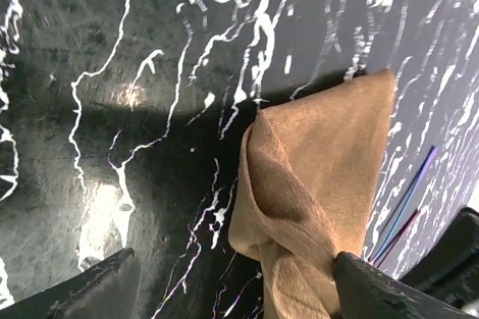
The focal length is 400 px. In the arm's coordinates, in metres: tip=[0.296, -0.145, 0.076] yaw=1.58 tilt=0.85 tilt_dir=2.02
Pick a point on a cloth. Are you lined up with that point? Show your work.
Cloth: pixel (312, 150)
Where the gripper would land if it went straight down: (140, 197)
Offset right in the image ~ 0.119 m
Offset up in the image ~ -0.006 m, after correcting for the viewing angle (in raw pixels, the point is above the landing spot)
Image right, in the arm's axes = (cos(yaw), sin(yaw)) = (cos(1.58), sin(1.58)) = (-0.009, 1.000)
Image up, in the arm's axes = (-sin(yaw), cos(yaw)) = (-1.000, -0.009)
Move = offset right * image right + offset up * image up = 0.119 * (-0.009, 1.000) + (-0.006) * (-1.000, -0.009) = (0.005, 0.119) m
New position = tip + move = (0.296, -0.145) + (0.005, 0.119) = (0.301, -0.026) m
Length of the move = sqrt(0.005**2 + 0.119**2) = 0.119 m
Lined up (within 0.02 m)? 0.119 >= 0.02, so no
